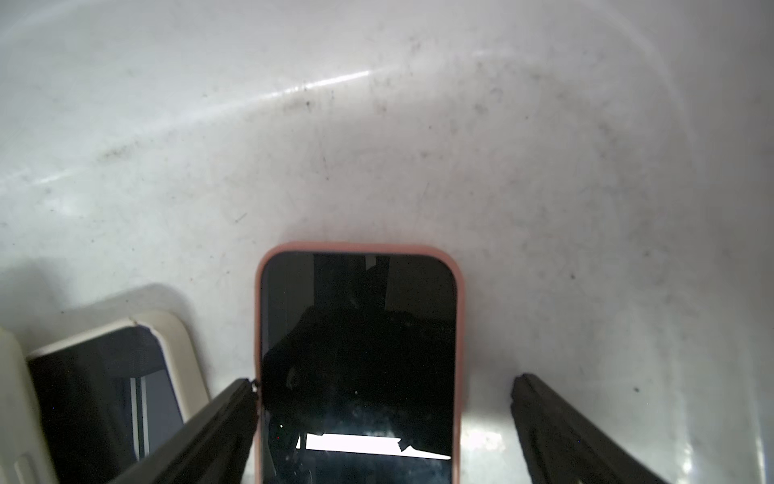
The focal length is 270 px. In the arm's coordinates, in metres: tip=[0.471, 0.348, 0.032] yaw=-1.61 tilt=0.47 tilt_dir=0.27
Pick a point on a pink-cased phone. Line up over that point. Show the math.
Pink-cased phone: pixel (358, 334)
Going straight down, the gripper lands at: (384, 392)
Gap right in the image: about -0.009 m
Gap up in the image: about 0.019 m
Image right, in the arm's axes = (cos(yaw), sin(yaw)) = (cos(-1.61), sin(-1.61)) = (-0.039, -0.999)
Image up, in the arm's axes = (-sin(yaw), cos(yaw)) = (0.999, -0.039)
Move = gap right * image right + gap up * image up = -0.009 * (-0.039, -0.999) + 0.019 * (0.999, -0.039) = (0.019, 0.008) m
New position = tip + move = (0.471, 0.348) + (0.019, 0.008) = (0.490, 0.356) m
Distance to move = sqrt(0.019^2 + 0.008^2) = 0.021 m
Already lined up (within 0.02 m)? 0.021 >= 0.02, so no
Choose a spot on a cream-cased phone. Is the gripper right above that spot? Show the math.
Cream-cased phone: pixel (104, 376)
Going straight down, the gripper lands at: (384, 392)
Gap right in the image: about -0.112 m
Gap up in the image: about -0.002 m
Image right, in the arm's axes = (cos(yaw), sin(yaw)) = (cos(-1.61), sin(-1.61)) = (-0.039, -0.999)
Image up, in the arm's axes = (-sin(yaw), cos(yaw)) = (0.999, -0.039)
Move = gap right * image right + gap up * image up = -0.112 * (-0.039, -0.999) + (-0.002) * (0.999, -0.039) = (0.002, 0.112) m
New position = tip + move = (0.471, 0.348) + (0.002, 0.112) = (0.473, 0.460) m
Distance to move = sqrt(0.002^2 + 0.112^2) = 0.112 m
Lined up (within 0.02 m)? 0.112 >= 0.02, so no
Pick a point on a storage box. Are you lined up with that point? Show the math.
Storage box: pixel (419, 125)
Going straight down, the gripper lands at: (384, 392)
Gap right in the image: about 0.012 m
Gap up in the image: about 0.087 m
Image right, in the arm's axes = (cos(yaw), sin(yaw)) = (cos(-1.61), sin(-1.61)) = (-0.039, -0.999)
Image up, in the arm's axes = (-sin(yaw), cos(yaw)) = (0.999, -0.039)
Move = gap right * image right + gap up * image up = 0.012 * (-0.039, -0.999) + 0.087 * (0.999, -0.039) = (0.086, -0.015) m
New position = tip + move = (0.471, 0.348) + (0.086, -0.015) = (0.557, 0.333) m
Distance to move = sqrt(0.086^2 + (-0.015)^2) = 0.087 m
Lined up (within 0.02 m)? 0.087 >= 0.02, so no
